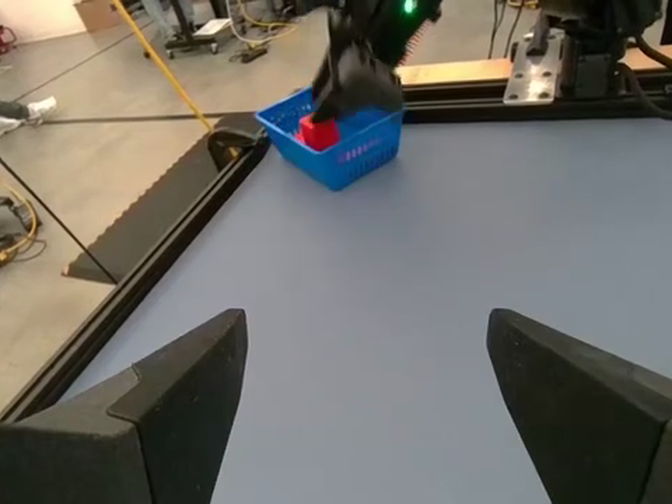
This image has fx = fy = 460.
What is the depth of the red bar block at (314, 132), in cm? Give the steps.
True size ≈ 4.1 cm
Opposite edges: (299, 130), (338, 137)
Size in pixels = √((338 - 299)² + (137 - 130)²) = 40 px
Distance = focal length · true size / size in pixels = 460 · 4.1 / 40 = 47.1 cm
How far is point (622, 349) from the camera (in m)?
0.276
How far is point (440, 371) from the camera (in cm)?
29.5
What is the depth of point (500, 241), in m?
0.369
